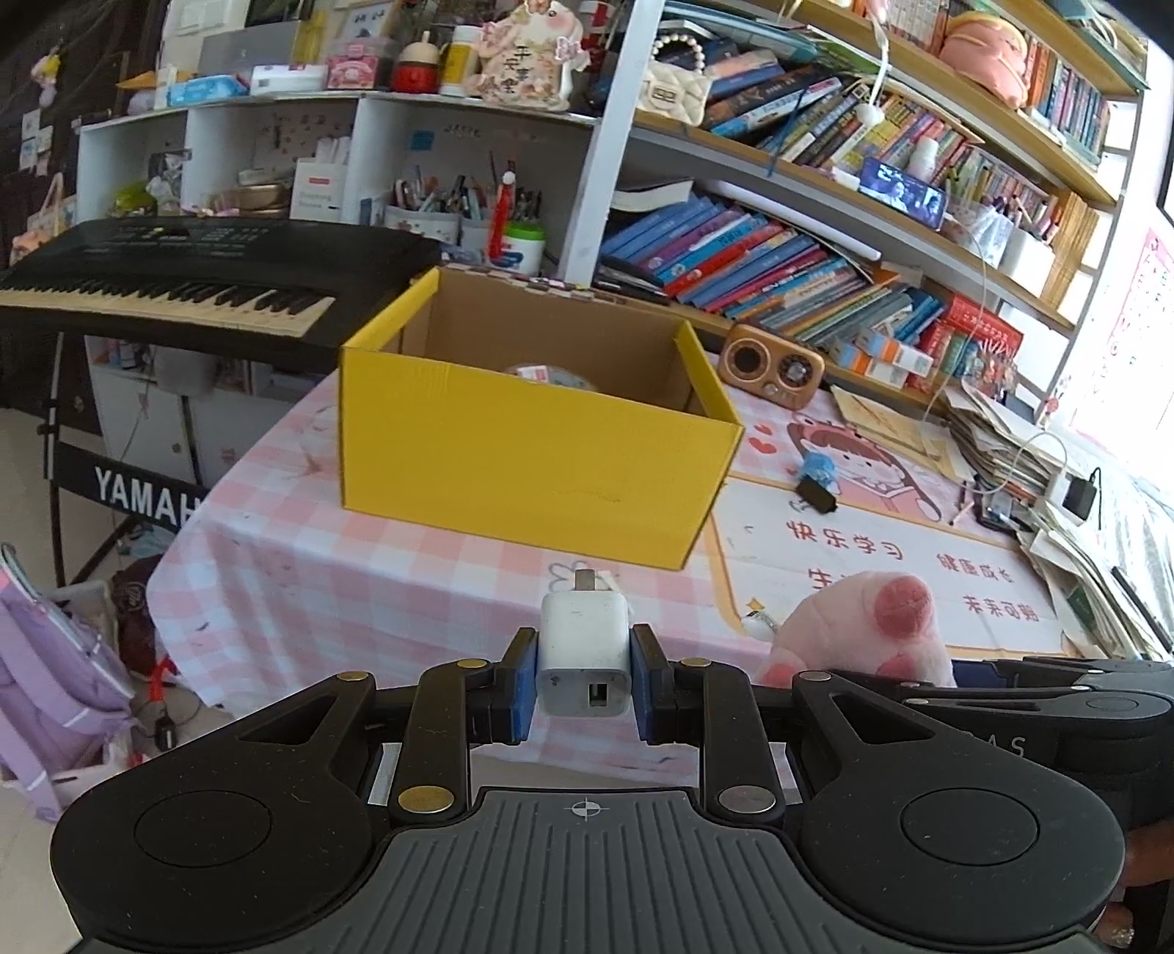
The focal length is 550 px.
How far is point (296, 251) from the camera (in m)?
0.642
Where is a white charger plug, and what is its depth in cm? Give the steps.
Pixel: (585, 677)
Opposite edges: (538, 643), (628, 643)
Size in the image = 628 - 538 = 90 px
Real size ~ 2.2 cm
Distance from the camera = focal length * real size / size in the image = 550 * 2.2 / 90 = 13.4 cm
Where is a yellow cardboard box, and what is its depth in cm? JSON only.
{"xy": [450, 442], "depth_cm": 31.1}
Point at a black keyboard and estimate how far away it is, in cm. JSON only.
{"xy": [279, 293], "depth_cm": 58.5}
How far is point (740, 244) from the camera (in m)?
0.787
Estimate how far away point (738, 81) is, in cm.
61.6
